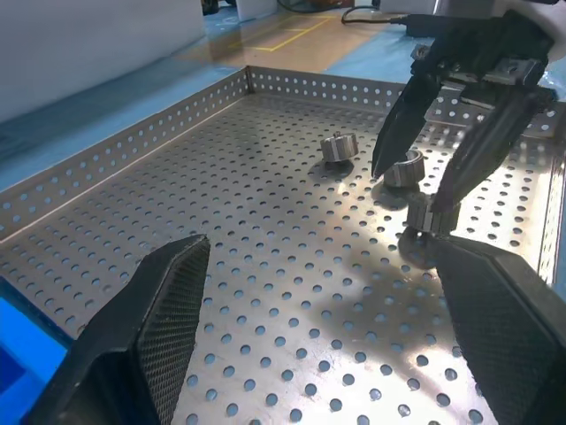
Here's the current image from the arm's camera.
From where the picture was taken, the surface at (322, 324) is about 213 mm away.
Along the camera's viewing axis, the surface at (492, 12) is 154 mm out.
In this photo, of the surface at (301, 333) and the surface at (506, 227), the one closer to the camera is the surface at (301, 333).
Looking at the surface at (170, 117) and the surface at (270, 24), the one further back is the surface at (270, 24).
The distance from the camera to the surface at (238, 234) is 284 mm.
